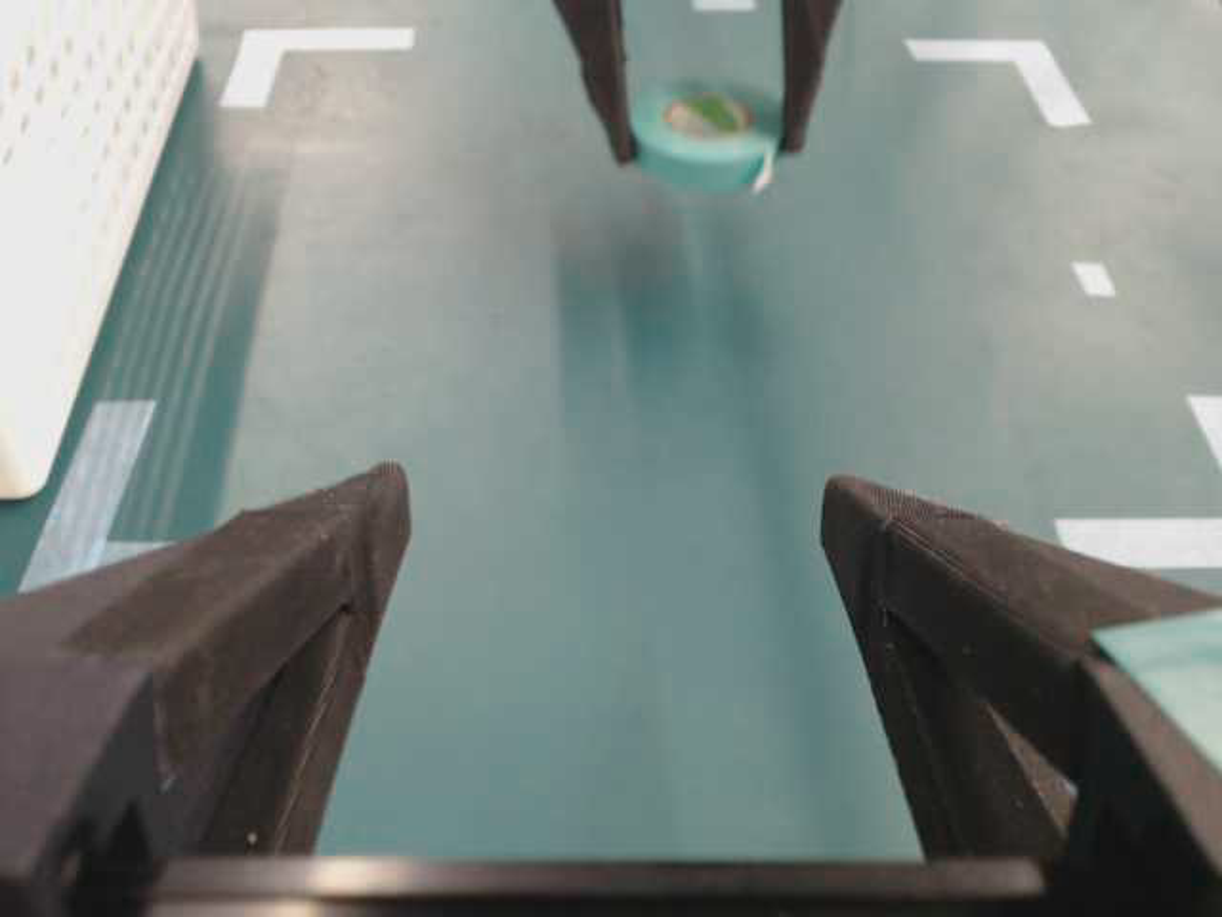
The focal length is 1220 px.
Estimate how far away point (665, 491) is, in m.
0.353
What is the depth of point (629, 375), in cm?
38.8
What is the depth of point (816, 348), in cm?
40.0
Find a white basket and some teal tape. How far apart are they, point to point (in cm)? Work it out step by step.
White basket: pixel (96, 71), depth ≈ 37.8 cm
Teal tape: pixel (707, 138), depth ≈ 35.8 cm
Difference in the image plane ≈ 19.1 cm
Depth difference = 37.8 − 35.8 = 2.0 cm
Total distance = √(difference in the image plane² + depth difference²) = √(19.1² + 2.0²) = 19.2 cm
